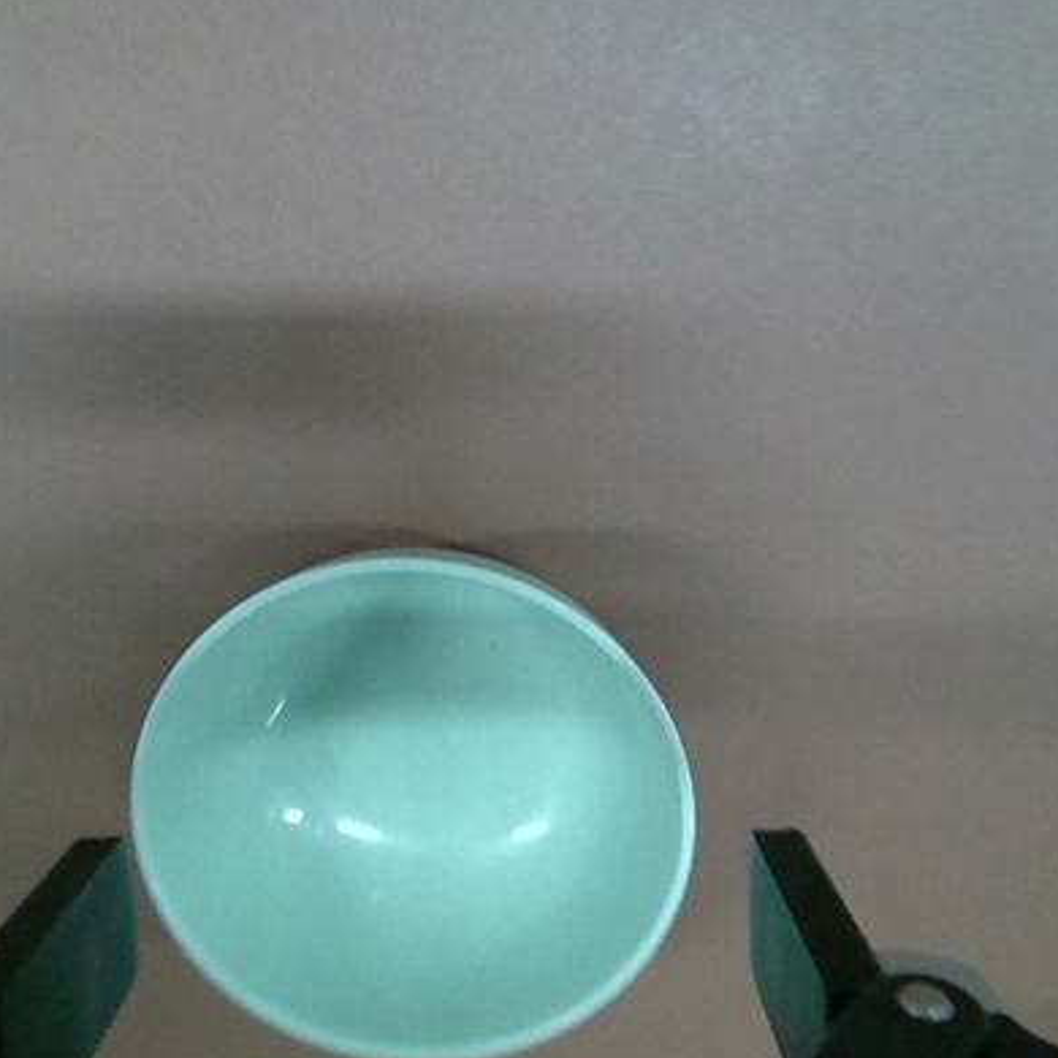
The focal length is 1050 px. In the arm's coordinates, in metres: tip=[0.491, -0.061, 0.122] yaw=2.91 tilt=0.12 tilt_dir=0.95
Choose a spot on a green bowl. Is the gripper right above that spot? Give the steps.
Green bowl: at (413, 793)
Where the gripper would land: (489, 586)
Error right in the image ~ -0.023 m
Error up in the image ~ -0.064 m
Image right, in the arm's axes = (cos(yaw), sin(yaw)) = (cos(2.91), sin(2.91)) = (-0.973, 0.230)
Image up, in the arm's axes = (-sin(yaw), cos(yaw)) = (-0.230, -0.973)
Move = error right * image right + error up * image up = -0.023 * (-0.973, 0.230) + (-0.064) * (-0.230, -0.973) = (0.037, 0.057) m
Goal = tip + move = (0.491, -0.061) + (0.037, 0.057) = (0.528, -0.004) m
Distance to move = sqrt(0.037**2 + 0.057**2) = 0.068 m
Lined up (within 0.02 m)? 0.068 >= 0.02, so no
